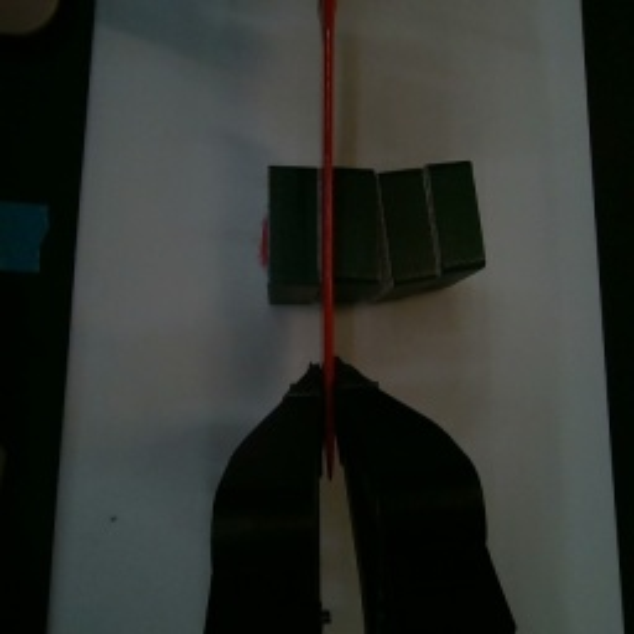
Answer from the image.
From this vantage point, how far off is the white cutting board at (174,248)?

Estimated at 15.4 cm.

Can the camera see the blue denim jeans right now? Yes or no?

No

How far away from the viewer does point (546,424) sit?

16.9 cm from the camera.

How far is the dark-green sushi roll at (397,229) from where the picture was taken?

I'd estimate 13.0 cm.

